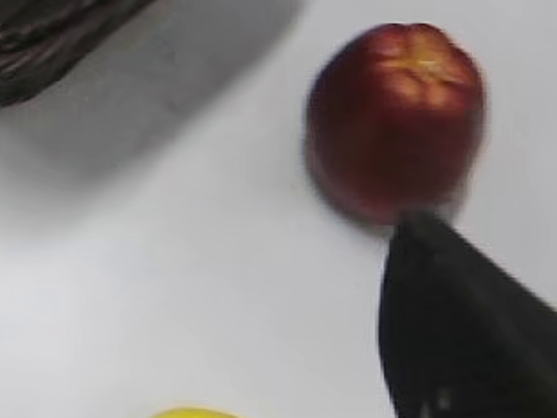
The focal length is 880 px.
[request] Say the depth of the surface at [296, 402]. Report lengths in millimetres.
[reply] 347 millimetres
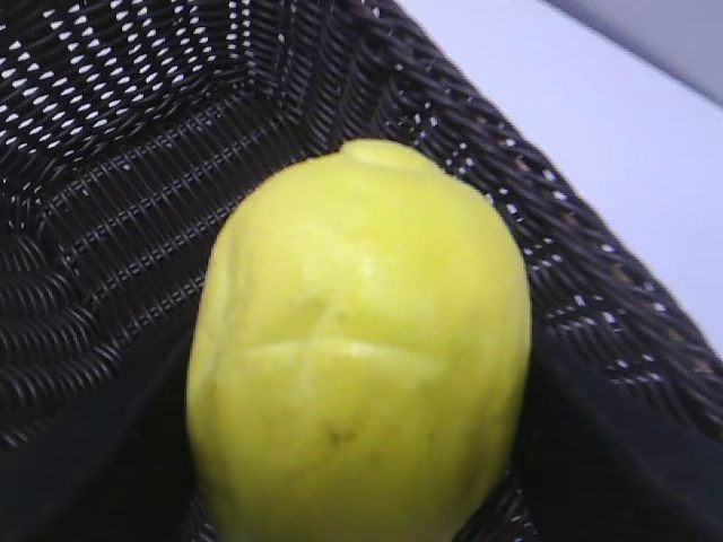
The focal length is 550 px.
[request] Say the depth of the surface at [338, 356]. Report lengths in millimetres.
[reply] 75 millimetres
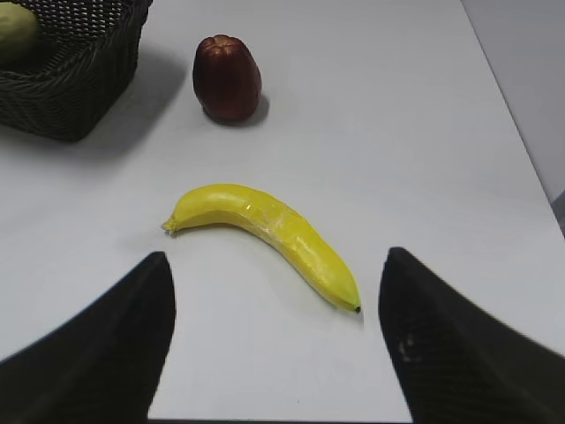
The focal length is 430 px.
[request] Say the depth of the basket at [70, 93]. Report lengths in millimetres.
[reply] 371 millimetres
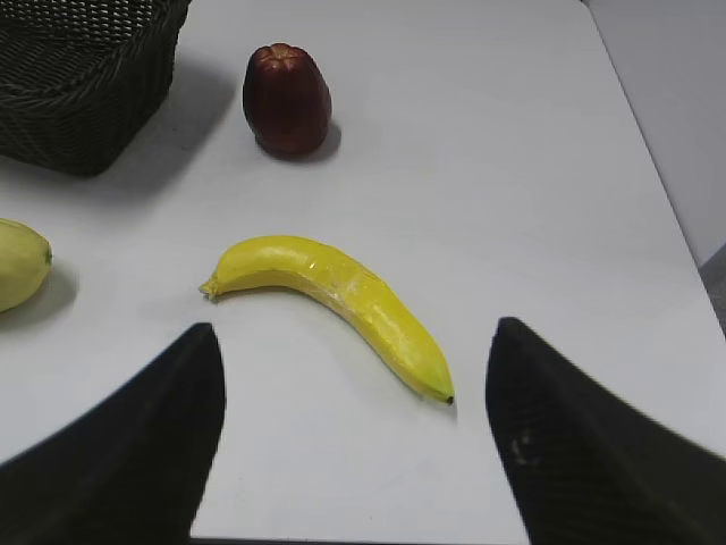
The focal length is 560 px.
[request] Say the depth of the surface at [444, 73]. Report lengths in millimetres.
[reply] 543 millimetres
